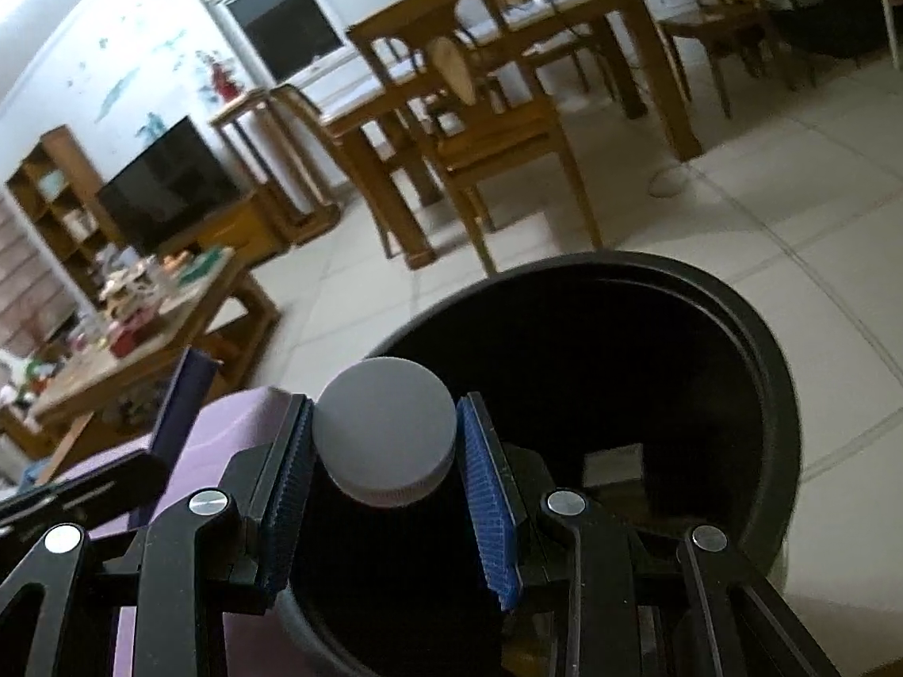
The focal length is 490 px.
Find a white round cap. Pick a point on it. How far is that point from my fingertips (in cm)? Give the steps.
Where the fingertips would meet: at (383, 430), depth ≈ 12.9 cm
White round cap: at (383, 428), depth ≈ 11.2 cm
Ahead = object depth − fingertip depth = 11.2 − 12.9 = -1.7 cm
Right of the fingertips ≈ 0.0 cm
Down from the fingertips ≈ -0.5 cm
Total distance = √(ahead² + right² + down²) = √((-1.7)² + 0.0² + (-0.5)²) = 1.8 cm
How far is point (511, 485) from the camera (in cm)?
8.2
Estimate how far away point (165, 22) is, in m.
3.23
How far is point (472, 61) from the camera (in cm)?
134.2
